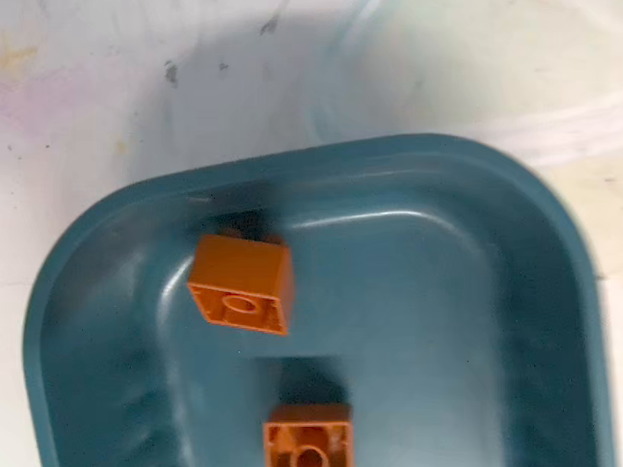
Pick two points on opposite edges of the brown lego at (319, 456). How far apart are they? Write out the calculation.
Actual span ≈ 3.3 cm
Edges: (266, 457), (352, 456)
Apparent span = sqrt((352 - 266)^2 + (457 - 456)^2) = 86 px
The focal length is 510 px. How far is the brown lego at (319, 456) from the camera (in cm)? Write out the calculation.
Depth = focal length * actual span / apparent span = 510 * 3.3 / 86 = 19.6 cm
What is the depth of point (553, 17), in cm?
19.4
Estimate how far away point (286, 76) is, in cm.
20.1
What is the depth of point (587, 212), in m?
0.201
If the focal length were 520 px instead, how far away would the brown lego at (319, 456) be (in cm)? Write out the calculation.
Depth = focal length * actual span / apparent span = 520 * 3.3 / 86 = 20.0 cm
